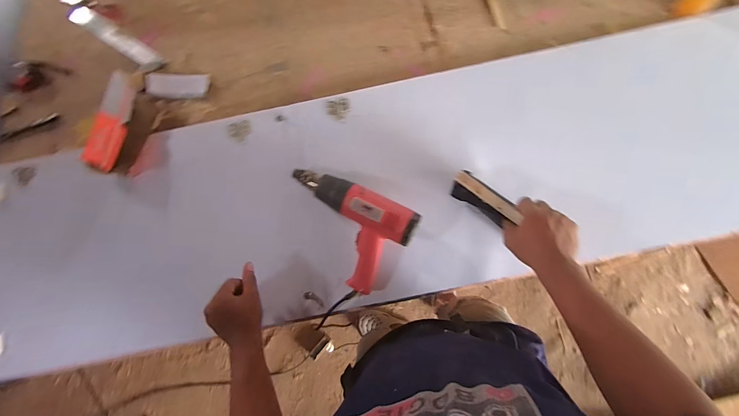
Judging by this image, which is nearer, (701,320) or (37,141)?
(37,141)

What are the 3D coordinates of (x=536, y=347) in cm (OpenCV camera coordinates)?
(31.5, 26.2, 59.4)

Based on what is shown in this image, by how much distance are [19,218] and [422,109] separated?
3.172 ft

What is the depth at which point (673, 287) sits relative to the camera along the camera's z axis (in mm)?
1434

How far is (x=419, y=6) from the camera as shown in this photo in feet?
2.576

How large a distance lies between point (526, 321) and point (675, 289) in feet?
2.229

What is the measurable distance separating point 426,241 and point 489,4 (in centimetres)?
59.8

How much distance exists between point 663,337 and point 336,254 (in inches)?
64.59

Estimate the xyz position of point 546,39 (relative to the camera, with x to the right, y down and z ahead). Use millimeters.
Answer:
(429, -410, 769)

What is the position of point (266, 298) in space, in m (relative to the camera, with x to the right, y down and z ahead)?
(-0.225, 0.199, 0.694)

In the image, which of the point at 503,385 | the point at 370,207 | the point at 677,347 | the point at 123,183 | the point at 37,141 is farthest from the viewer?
the point at 677,347

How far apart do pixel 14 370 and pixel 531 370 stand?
1077 millimetres

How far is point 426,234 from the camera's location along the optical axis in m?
0.656

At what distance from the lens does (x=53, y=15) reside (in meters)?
0.827

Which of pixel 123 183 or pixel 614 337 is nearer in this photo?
pixel 614 337

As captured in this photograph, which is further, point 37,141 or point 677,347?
point 677,347

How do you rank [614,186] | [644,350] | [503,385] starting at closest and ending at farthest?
[503,385], [644,350], [614,186]

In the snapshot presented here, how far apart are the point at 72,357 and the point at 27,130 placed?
0.579 m

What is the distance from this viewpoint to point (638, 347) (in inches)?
15.23

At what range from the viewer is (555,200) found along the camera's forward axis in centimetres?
108.0

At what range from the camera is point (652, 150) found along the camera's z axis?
3.192ft

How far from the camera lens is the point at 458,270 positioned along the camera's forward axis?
64.0 cm

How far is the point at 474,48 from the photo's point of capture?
741 millimetres
